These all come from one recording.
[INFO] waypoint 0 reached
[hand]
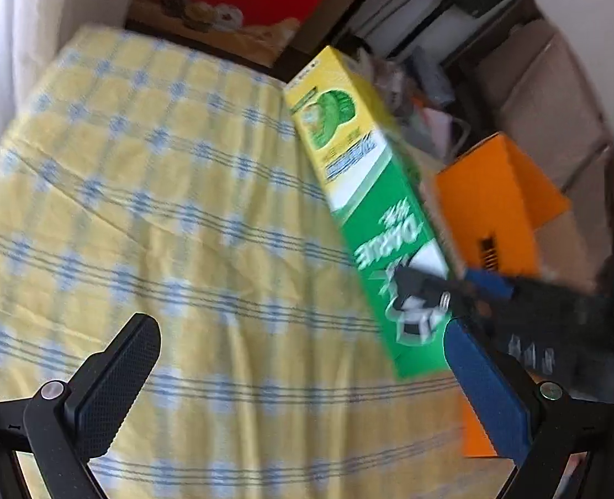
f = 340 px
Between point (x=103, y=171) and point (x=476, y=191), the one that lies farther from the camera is point (x=476, y=191).
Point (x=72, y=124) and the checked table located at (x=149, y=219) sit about 0.08 m from each other.
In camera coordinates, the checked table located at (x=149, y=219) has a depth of 0.17 m.
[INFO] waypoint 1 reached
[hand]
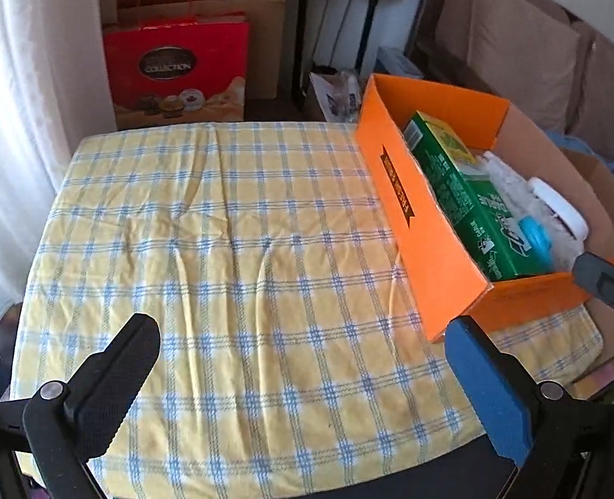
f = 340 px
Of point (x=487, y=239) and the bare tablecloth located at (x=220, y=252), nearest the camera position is point (x=487, y=239).
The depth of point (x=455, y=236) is 0.22 m.
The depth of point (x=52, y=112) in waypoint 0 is 0.15 m.
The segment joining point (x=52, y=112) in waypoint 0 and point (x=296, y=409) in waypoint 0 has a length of 0.23 m.
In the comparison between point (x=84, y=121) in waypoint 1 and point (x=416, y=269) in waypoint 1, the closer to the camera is point (x=416, y=269) in waypoint 1.
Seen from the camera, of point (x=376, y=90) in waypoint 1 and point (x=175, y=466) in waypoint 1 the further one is point (x=376, y=90) in waypoint 1.
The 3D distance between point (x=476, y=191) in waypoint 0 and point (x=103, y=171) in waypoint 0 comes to 0.31 m.
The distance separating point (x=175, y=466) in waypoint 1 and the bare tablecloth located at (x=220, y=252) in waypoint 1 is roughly 0.19 m.
